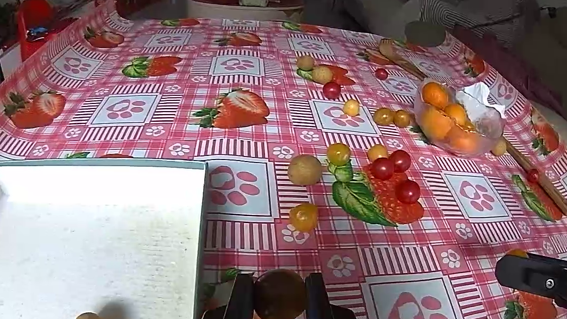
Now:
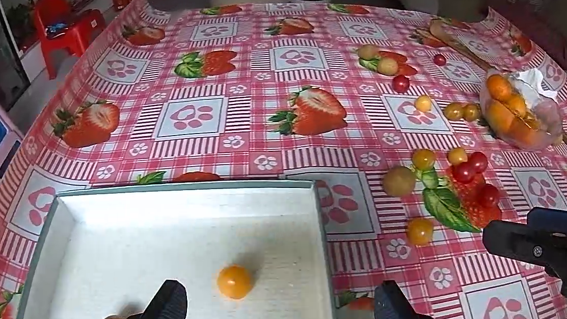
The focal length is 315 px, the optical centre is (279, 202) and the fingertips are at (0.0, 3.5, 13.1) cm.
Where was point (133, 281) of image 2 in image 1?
[37, 245]
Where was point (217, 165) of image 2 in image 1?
[135, 149]
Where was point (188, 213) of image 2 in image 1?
[94, 187]
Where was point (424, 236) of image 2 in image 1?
[307, 220]
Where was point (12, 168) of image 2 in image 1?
out of view
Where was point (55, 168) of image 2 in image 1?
out of view
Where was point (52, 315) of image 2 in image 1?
out of view
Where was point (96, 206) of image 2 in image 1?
[18, 175]
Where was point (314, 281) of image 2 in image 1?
[197, 256]
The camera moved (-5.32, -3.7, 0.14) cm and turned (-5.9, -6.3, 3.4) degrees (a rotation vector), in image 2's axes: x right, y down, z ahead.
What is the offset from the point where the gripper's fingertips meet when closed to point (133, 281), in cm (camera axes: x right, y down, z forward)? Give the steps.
In image 1: (37, 245)
Lens distortion: large, but it has little effect on this depth
Corrected for the turn = (37, 245) rotated by (5.9, 6.3, -3.4) degrees = (92, 222)
Parallax in y = 222 - 281 = -59 px
Pixels from centre = 222 - 202 = 20 px
Depth = (focal length × move down - pixels from centre × move ahead) / parallax = (315 × (-3.7) - 20 × 0.14) / (-59) = (-1165.5 - 2.8) / (-59) = -1168.3 / (-59) = 19.8 cm
Right of the camera ≈ -10.2 cm
Down from the camera ≈ 5.5 cm
From the fingertips = (right, down, depth) - fingertips = (-10.2, 5.5, 19.8) - (0.0, 3.5, 13.1) = (-10.2, 2.0, 6.7) cm
If I closed now, would that point be between the fingertips? no
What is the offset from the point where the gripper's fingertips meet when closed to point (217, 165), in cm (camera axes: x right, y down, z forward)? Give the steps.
In image 1: (135, 149)
Lens distortion: too large to triangulate
Depth by eye ≈ 27.3 cm
Right of the camera = (x - centre x) × depth / focal length = (217 - 279) × 27.3 / 315 = -5.4 cm
Down from the camera = (y - centre y) × depth / focal length = (165 - 202) × 27.3 / 315 = -3.2 cm
From the fingertips = (right, down, depth) - fingertips = (-5.4, -3.2, 27.3) - (0.0, 3.5, 13.1) = (-5.4, -6.7, 14.2) cm
If I closed now, would that point be between the fingertips? no
